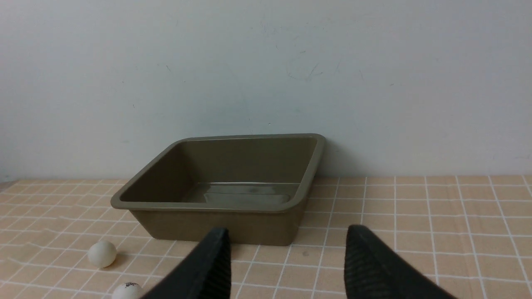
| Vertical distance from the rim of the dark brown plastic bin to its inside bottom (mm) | 86 mm |
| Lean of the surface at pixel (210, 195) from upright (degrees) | 87° |
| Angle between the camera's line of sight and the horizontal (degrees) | 24° |
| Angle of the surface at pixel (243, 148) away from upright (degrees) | 4° |
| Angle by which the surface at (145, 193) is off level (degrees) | 76° |
